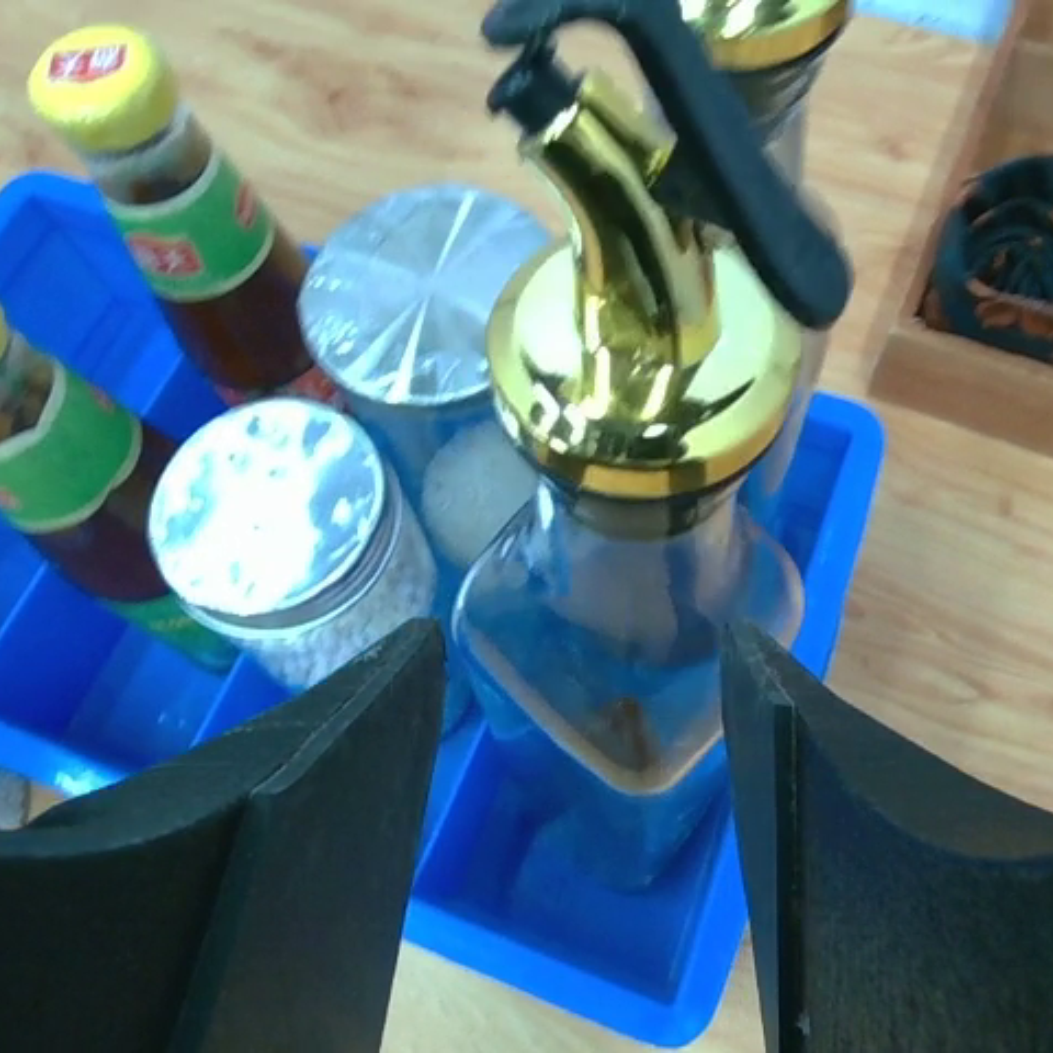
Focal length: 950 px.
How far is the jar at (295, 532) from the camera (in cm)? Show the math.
Physical span ≈ 5.4 cm
Opposite edges: (182, 603), (389, 474)
Span in pixels = sqrt((389 - 182)^2 + (603 - 474)^2) = 244 px
Distance = focal length * physical span / span in pixels = 950 * 5.4 / 244 = 21.0 cm
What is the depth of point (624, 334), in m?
0.111
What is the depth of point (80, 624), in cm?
34.3
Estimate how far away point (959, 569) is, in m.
0.373
